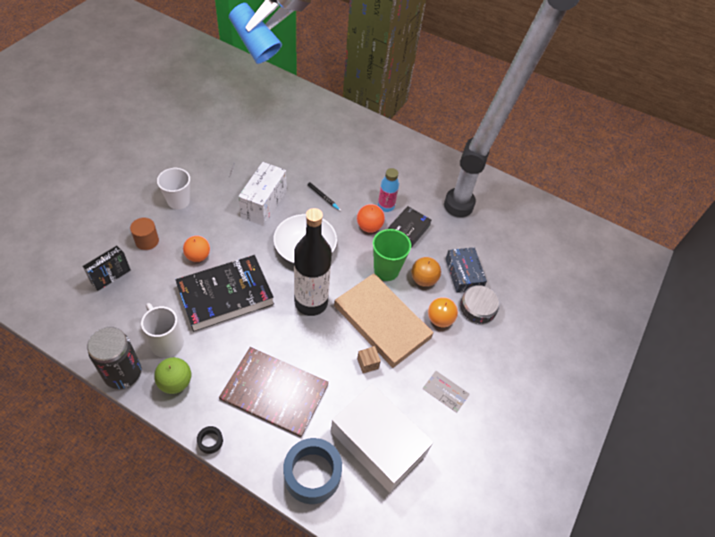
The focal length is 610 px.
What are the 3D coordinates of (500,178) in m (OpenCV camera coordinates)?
(0.382, -0.241, 1.640)

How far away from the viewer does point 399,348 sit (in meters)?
1.290

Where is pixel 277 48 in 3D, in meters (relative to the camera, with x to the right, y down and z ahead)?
(-0.180, -0.495, 1.380)

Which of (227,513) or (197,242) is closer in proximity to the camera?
(197,242)

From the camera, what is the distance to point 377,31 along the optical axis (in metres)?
2.499

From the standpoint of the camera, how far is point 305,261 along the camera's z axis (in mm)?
1194

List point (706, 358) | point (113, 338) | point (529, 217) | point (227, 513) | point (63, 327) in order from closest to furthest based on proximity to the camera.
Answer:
1. point (706, 358)
2. point (113, 338)
3. point (63, 327)
4. point (529, 217)
5. point (227, 513)

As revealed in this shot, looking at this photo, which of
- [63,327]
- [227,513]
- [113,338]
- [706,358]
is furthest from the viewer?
[227,513]

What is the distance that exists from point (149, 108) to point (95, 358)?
83.4cm

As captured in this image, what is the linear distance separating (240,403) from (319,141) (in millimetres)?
770

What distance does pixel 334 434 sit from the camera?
1.192 meters

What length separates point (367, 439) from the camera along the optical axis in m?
1.134

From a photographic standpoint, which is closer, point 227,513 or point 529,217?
point 529,217

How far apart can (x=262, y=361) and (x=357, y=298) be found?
0.248m

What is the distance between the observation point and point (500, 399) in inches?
50.06

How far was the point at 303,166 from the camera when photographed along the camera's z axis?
1608mm

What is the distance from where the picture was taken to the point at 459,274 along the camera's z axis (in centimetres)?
140.2

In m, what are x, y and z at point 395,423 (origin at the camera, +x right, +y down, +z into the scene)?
(0.072, 0.293, 1.156)

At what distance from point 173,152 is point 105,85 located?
339 millimetres

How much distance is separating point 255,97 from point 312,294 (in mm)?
745

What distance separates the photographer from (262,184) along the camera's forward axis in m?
1.455

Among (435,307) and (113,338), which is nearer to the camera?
(113,338)

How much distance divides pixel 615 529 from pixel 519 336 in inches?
19.97
